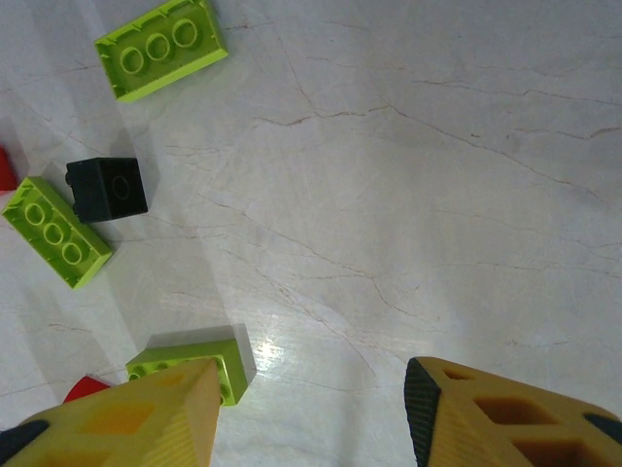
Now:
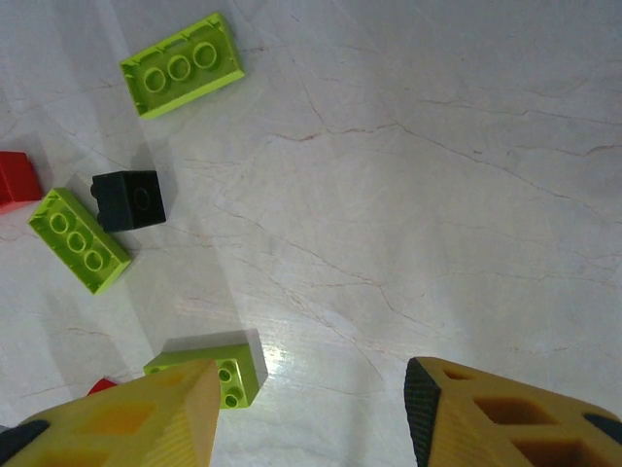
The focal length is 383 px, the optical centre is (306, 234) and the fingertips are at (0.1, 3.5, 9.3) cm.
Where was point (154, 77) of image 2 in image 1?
[131, 57]
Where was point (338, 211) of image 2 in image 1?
[328, 200]
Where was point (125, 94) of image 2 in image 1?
[102, 76]
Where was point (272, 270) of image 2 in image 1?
[260, 262]
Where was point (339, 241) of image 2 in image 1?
[330, 231]
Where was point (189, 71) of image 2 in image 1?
[169, 50]
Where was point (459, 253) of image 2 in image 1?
[455, 243]
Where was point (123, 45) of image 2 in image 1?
[99, 23]
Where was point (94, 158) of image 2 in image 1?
[71, 145]
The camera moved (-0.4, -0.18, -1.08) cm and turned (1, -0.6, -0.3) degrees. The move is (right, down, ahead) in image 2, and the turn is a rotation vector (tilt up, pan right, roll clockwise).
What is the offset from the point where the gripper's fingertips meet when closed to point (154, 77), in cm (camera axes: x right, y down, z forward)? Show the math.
Same point in image 1: (131, 57)
Lens distortion: small
Without the rotation = (131, 57) rotated by (-1, 0.6, 0.3) degrees = (138, 65)
Shift in x = 138 - 154 = -16 px
Pixels from centre = 138 - 306 = -168 px
Depth = (focal length · move right - pixels from centre · move ahead) / shift = (383 · (-0.4) - (-168) · (-1.08)) / (-16) = (-153.2 - 181.44) / (-16) = -334.64 / (-16) = 20.9 cm
Right of the camera ≈ -8.4 cm
Down from the camera ≈ -8.7 cm
Offset = (right, down, depth) - fingertips = (-8.4, -8.7, 20.9) - (0.1, 3.5, 9.3) = (-8.5, -12.2, 11.6) cm
Would closing now pinch that exact spot? no
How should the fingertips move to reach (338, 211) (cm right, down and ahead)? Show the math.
Same point in image 1: (328, 200)
Lens distortion: small
Without the rotation = (328, 200) rotated by (-1, 0.6, 0.3) degrees = (332, 207)
Shift in x = 332 - 338 = -6 px, too small to triangulate
Depth by eye ≈ 20.9 cm
Right of the camera = (x - centre x) · depth / focal length = (338 - 306) · 20.9 / 383 = 1.7 cm
Down from the camera = (y - centre y) · depth / focal length = (211 - 234) · 20.9 / 383 = -1.3 cm
Offset = (right, down, depth) - fingertips = (1.7, -1.3, 20.9) - (0.1, 3.5, 9.3) = (1.6, -4.8, 11.6) cm
Would closing now pinch that exact spot? no
